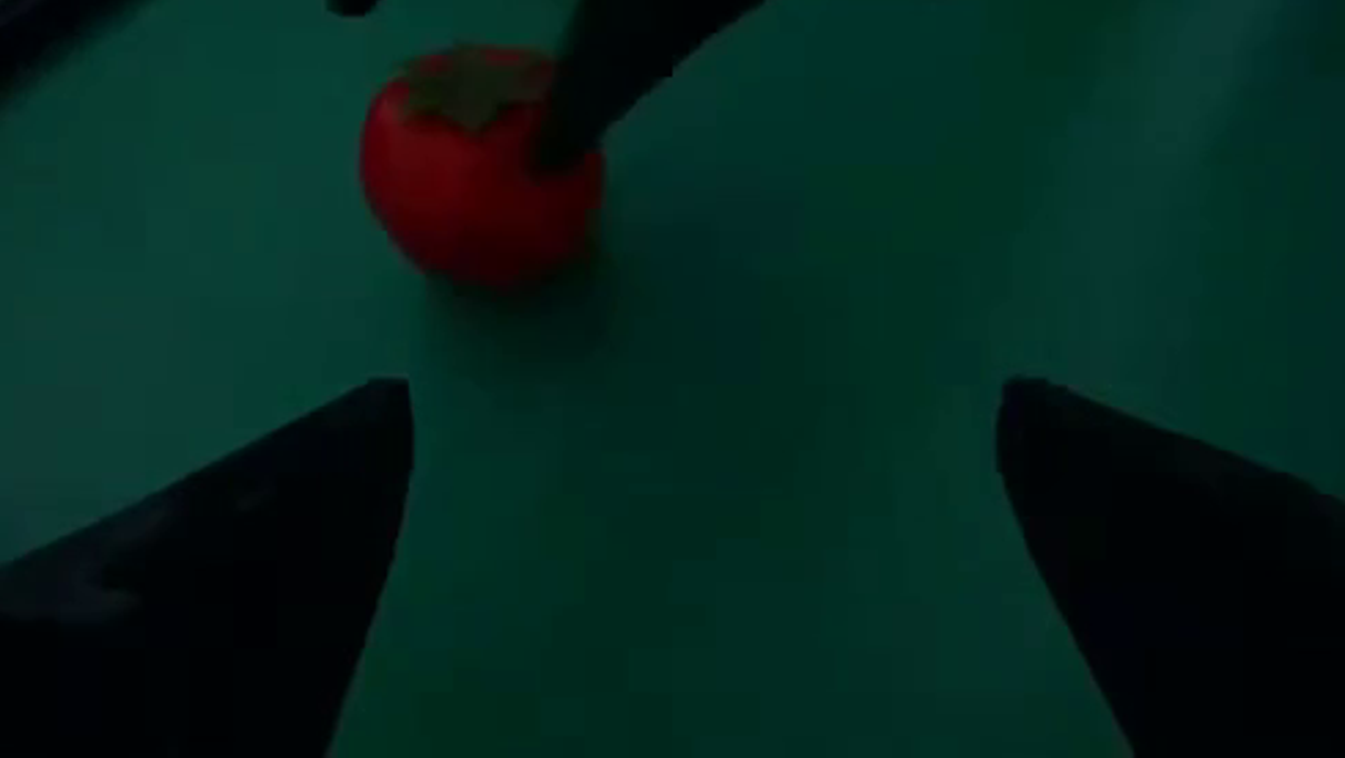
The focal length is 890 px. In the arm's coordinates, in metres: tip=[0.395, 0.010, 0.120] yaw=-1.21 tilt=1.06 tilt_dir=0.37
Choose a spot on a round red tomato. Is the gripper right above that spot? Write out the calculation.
Round red tomato: pixel (484, 221)
Going straight down, the gripper lands at: (700, 693)
Error right in the image ≈ -0.051 m
Error up in the image ≈ 0.100 m
Image right, in the arm's axes = (cos(yaw), sin(yaw)) = (cos(-1.21), sin(-1.21)) = (0.353, -0.936)
Image up, in the arm's axes = (-sin(yaw), cos(yaw)) = (0.936, 0.353)
Move = error right × image right + error up × image up = -0.051 × (0.353, -0.936) + 0.100 × (0.936, 0.353) = (0.076, 0.083) m
Goal = tip + move = (0.395, 0.010) + (0.076, 0.083) = (0.471, 0.093) m
Length of the move = √(0.076² + 0.083²) = 0.113 m
Lined up (within 0.02 m)? 0.113 ≥ 0.02, so no
